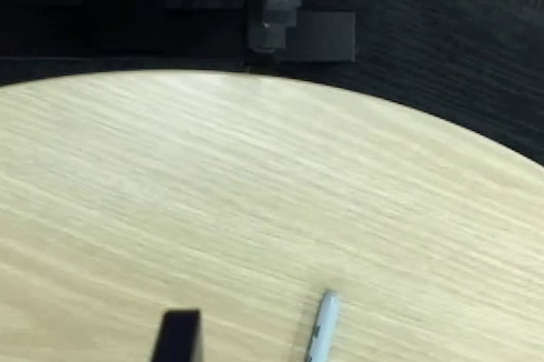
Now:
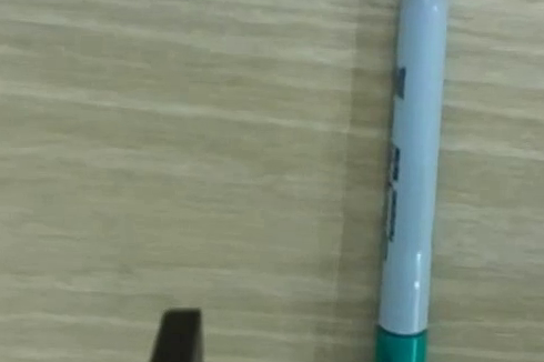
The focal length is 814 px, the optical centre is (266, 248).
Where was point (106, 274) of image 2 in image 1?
out of view
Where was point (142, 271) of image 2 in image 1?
out of view
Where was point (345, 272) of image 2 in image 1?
out of view
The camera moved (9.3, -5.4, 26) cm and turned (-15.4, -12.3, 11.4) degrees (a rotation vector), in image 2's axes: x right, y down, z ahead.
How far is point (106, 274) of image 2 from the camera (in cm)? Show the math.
In image 1: out of view, so can't triangulate
Depth: about 20.7 cm
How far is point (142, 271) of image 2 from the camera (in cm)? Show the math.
In image 1: out of view, so can't triangulate
Depth: about 20.6 cm
